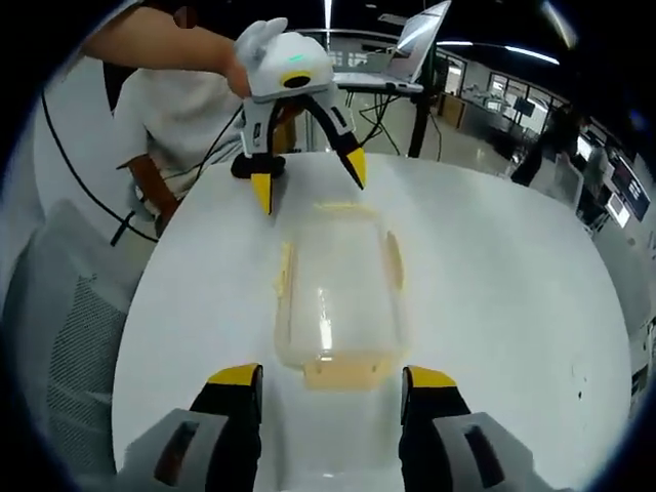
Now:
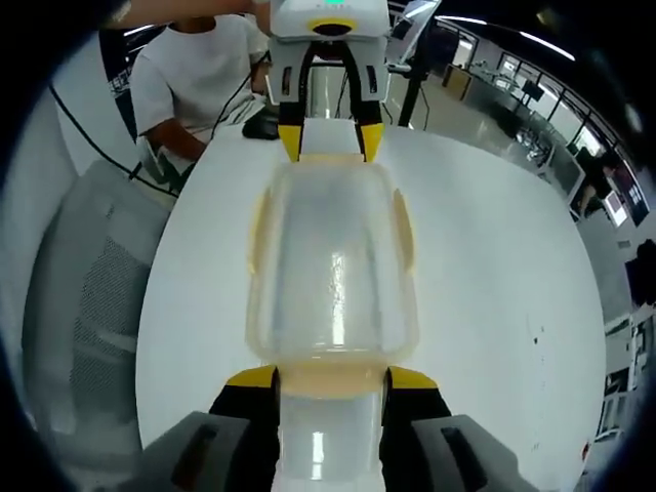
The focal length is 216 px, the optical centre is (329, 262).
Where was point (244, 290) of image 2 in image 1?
hidden
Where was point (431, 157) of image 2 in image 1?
[456, 193]
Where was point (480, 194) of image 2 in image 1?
[514, 232]
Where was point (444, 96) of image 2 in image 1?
[442, 125]
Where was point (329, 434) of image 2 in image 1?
out of view
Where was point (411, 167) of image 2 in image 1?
[438, 208]
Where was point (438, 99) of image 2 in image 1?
[435, 129]
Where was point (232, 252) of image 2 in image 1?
[209, 342]
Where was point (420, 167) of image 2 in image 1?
[448, 207]
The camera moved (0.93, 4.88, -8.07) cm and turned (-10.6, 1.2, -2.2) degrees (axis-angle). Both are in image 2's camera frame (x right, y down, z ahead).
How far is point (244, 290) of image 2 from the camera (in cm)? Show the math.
Match in image 1: hidden, so can't triangulate
Depth ≈ 23.0 cm
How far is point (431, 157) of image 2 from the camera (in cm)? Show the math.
Match in image 1: (456, 193)
Lens distortion: too large to triangulate
Depth ≈ 37.2 cm
